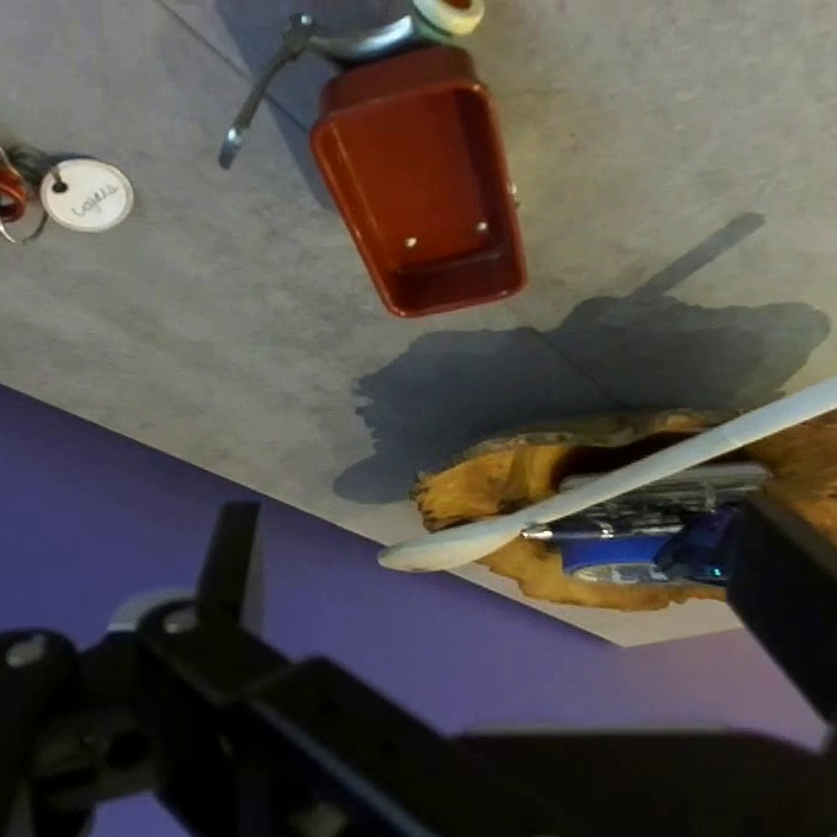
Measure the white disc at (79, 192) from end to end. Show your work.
Physical size: about 3.1 cm
Edges: (41, 183), (131, 206)
Apparent size = sqrt((131 - 41)^2 + (206 - 183)^2) = 93 px
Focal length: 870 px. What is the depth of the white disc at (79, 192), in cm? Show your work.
Distance = focal length * physical size / apparent size = 870 * 3.1 / 93 = 29.0 cm
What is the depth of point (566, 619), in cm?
75.7
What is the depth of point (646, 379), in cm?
42.5
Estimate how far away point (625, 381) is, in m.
0.425
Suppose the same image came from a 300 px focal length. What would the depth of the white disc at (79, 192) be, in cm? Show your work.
Distance = focal length * physical size / apparent size = 300 * 3.1 / 93 = 10.0 cm
